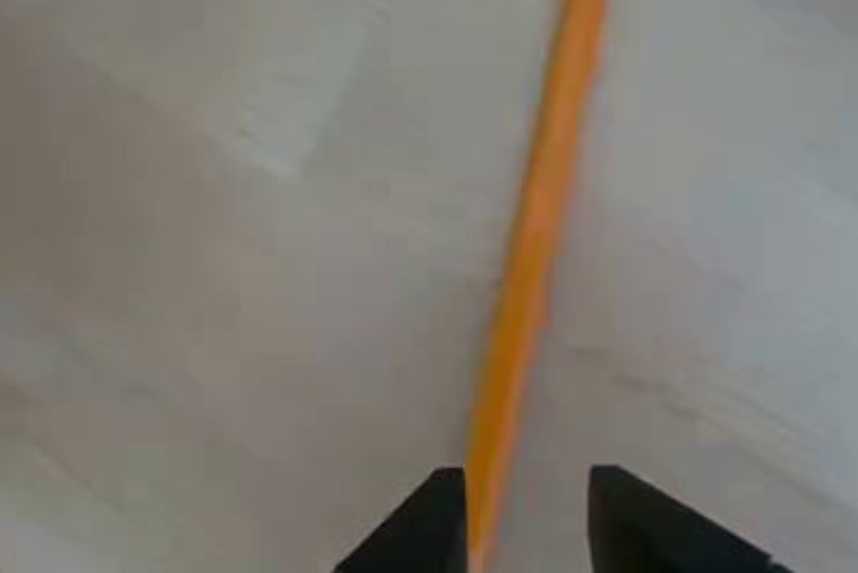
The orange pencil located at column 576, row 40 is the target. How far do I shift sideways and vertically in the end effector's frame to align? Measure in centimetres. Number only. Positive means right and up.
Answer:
[1.0, 6.4]
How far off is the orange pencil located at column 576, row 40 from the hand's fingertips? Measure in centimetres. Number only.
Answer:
8.1
